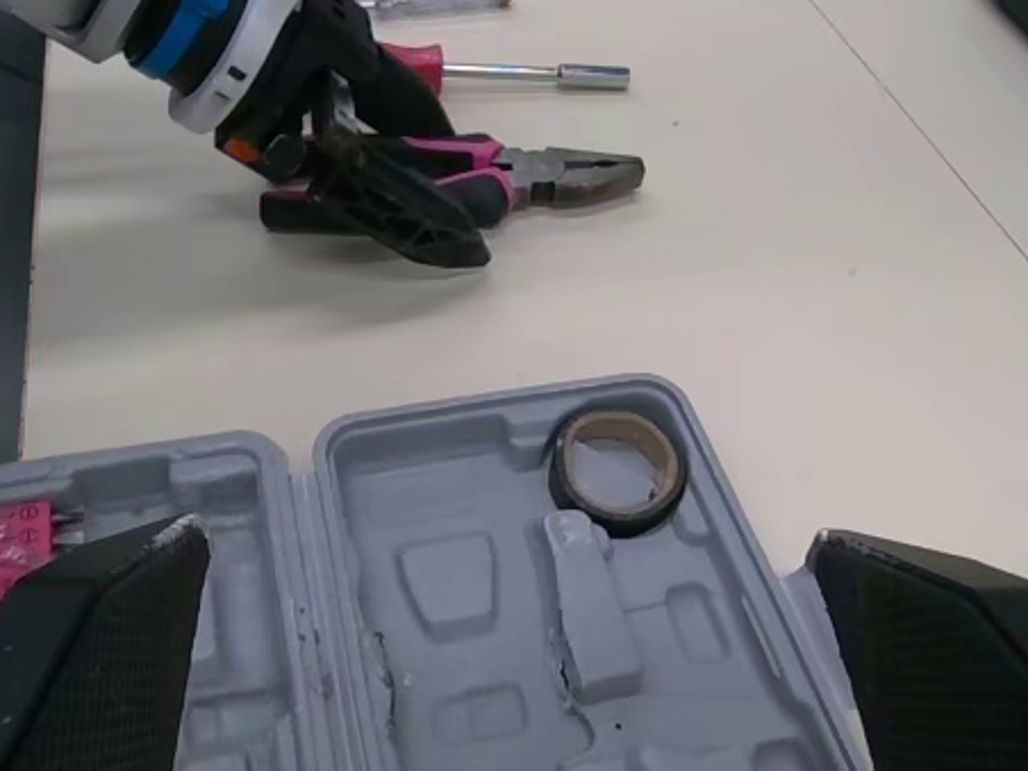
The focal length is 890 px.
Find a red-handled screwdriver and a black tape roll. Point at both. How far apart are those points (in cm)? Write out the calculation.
Red-handled screwdriver: at (608, 78), depth ≈ 40.1 cm
Black tape roll: at (626, 521), depth ≈ 26.4 cm
Difference across the image ≈ 19.8 cm
Depth difference = 40.1 - 26.4 = 13.7 cm
Total distance = √(difference across the image² + depth difference²) = √(19.8² + 13.7²) = 24.1 cm
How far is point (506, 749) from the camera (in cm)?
23.3
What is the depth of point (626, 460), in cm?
28.2
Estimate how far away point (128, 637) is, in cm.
7.7
